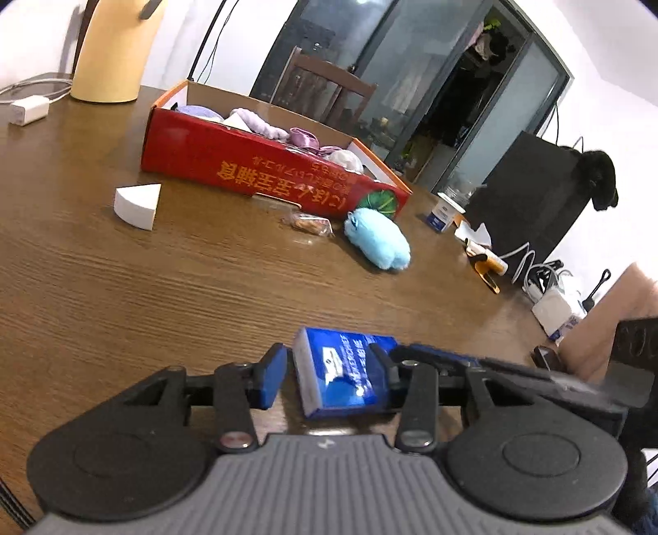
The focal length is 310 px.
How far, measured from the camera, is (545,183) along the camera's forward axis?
0.537 metres

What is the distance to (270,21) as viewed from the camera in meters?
1.353

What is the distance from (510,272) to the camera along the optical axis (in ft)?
1.929

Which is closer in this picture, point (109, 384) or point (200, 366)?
point (109, 384)

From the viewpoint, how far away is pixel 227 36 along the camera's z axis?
135.3 cm

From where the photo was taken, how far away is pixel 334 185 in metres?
0.343

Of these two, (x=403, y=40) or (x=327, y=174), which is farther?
(x=403, y=40)

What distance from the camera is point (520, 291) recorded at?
0.597 meters

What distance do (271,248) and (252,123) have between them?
0.842 feet

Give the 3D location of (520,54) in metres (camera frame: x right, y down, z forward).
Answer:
(1.609, -1.838, 1.681)

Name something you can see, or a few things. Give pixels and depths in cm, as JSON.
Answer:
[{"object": "blue tissue pack", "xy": [345, 381], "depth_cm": 14.9}, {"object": "tabletop", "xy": [164, 288], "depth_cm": 18.3}]

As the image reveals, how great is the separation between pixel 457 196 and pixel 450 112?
103.73 inches

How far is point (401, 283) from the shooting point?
34.1 cm

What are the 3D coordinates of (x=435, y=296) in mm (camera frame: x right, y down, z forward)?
(131, 26, 357)

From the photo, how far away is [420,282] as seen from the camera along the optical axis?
0.367 m

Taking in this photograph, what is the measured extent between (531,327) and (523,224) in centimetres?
24.7

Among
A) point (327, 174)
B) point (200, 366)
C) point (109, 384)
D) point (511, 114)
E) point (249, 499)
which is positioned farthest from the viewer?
point (511, 114)

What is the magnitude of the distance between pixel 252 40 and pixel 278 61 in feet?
0.866
